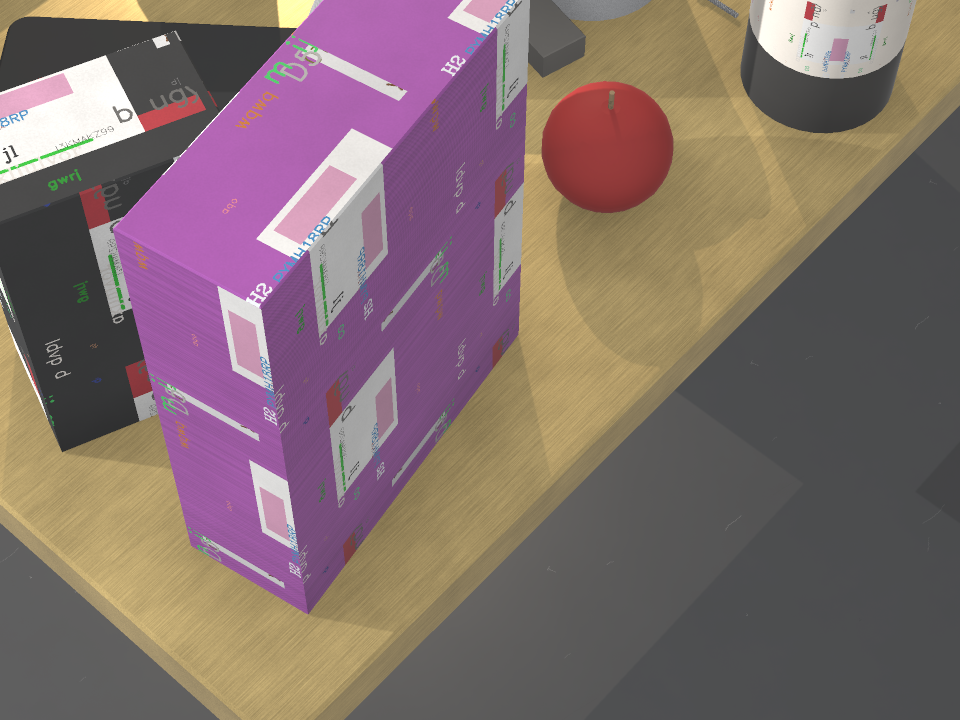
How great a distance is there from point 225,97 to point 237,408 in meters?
0.301

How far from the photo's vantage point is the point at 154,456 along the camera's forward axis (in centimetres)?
87.4

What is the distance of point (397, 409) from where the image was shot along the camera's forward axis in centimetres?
81.0

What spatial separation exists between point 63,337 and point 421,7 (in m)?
0.210

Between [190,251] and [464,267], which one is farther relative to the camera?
[464,267]

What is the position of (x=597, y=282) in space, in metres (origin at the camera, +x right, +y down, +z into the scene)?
(0.054, -0.036, 0.926)

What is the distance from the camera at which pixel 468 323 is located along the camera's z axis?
83.9 cm

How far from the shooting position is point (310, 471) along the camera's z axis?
29.72 inches

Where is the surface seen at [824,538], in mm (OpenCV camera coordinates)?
(294, 152, 1706)

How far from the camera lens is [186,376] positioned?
0.719 meters

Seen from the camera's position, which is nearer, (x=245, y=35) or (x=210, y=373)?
(x=210, y=373)

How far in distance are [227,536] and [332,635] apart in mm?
60

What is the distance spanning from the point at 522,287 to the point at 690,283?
0.078 metres

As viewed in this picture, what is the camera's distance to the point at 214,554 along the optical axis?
2.757 ft

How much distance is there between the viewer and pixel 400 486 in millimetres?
860

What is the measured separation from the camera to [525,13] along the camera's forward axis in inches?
28.77

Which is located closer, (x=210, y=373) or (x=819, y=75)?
(x=210, y=373)
